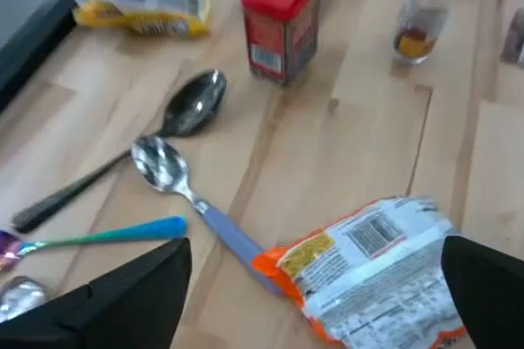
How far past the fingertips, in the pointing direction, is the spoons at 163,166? The spoons at 163,166: 0.184 metres.
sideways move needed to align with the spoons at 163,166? From here, 0.107 metres to the left.
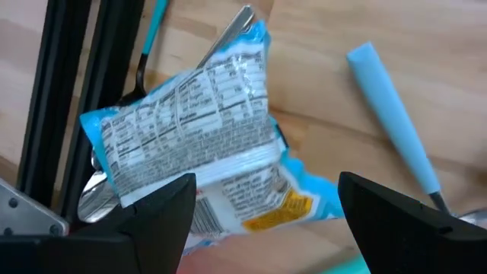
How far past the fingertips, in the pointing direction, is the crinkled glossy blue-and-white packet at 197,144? The crinkled glossy blue-and-white packet at 197,144: 0.016 metres.
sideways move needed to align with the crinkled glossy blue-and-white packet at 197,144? From here, 0.034 metres to the left.
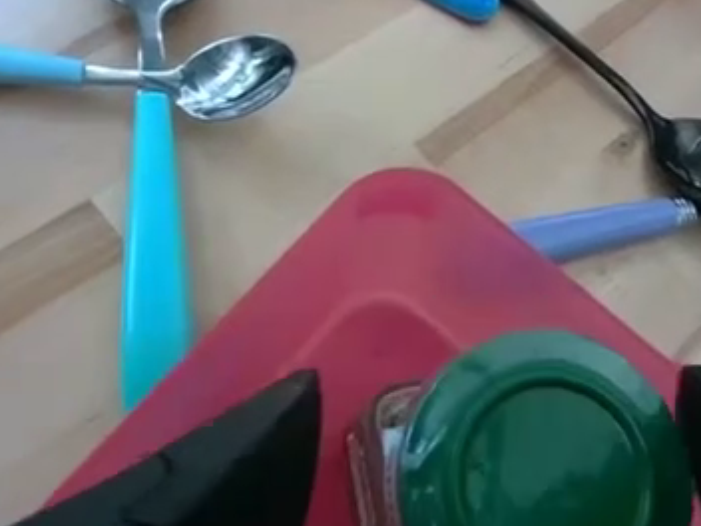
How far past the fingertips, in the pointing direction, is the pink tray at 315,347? The pink tray at 315,347: 0.080 metres.
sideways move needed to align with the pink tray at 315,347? From here, 0.048 metres to the left.
